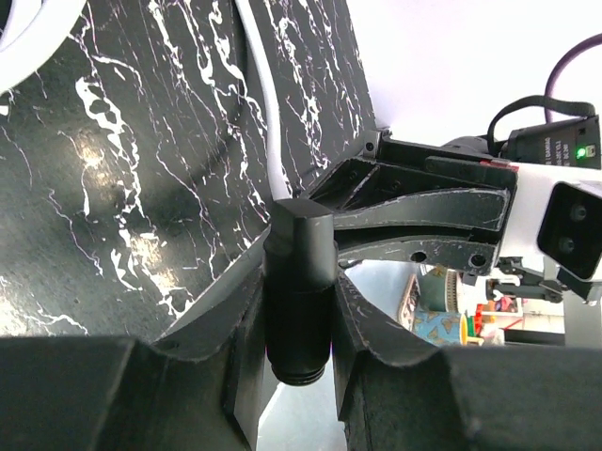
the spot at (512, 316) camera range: 4177 mm
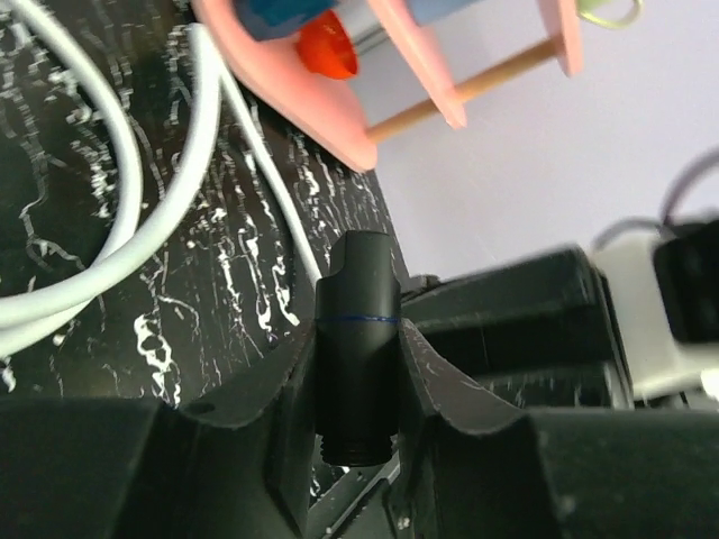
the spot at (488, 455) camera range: 46 mm
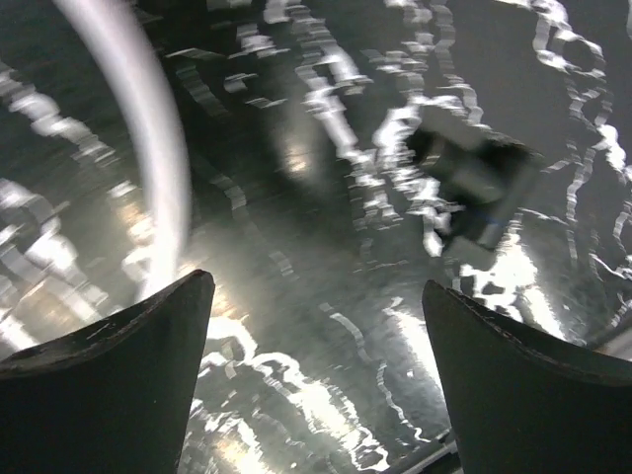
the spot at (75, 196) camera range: 172 mm
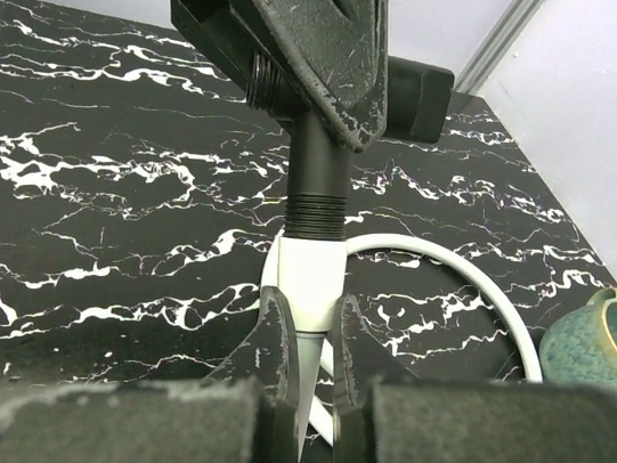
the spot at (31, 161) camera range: 358 mm
